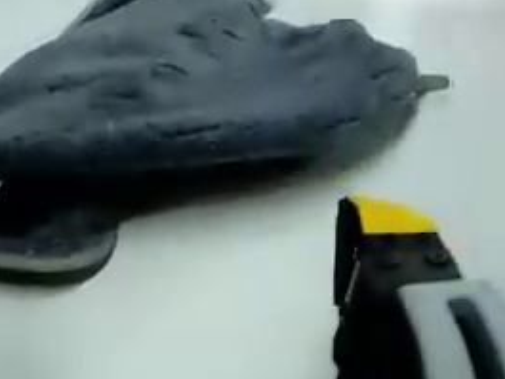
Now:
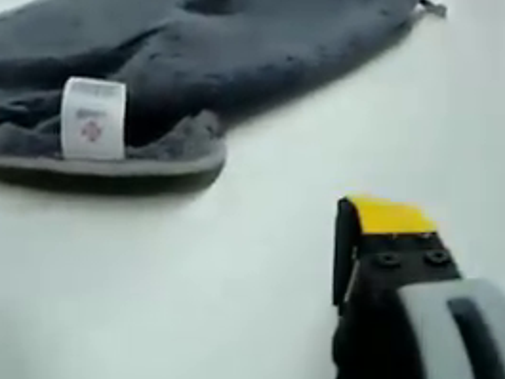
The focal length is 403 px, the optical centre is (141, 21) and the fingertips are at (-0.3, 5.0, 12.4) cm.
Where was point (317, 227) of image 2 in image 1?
[312, 259]
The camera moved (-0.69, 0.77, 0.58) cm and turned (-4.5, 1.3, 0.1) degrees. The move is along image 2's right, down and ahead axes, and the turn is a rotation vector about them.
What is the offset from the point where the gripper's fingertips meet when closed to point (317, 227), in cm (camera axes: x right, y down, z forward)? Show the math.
In image 1: (312, 259)
Lens distortion: too large to triangulate
Estimated depth ≈ 15.2 cm
Right of the camera ≈ 8.0 cm
Down from the camera ≈ 9.3 cm
From the fingertips = (right, down, depth) - fingertips = (8.0, 9.3, 15.2) - (-0.3, 5.0, 12.4) = (8.3, 4.3, 2.8) cm
Between the fingers? no
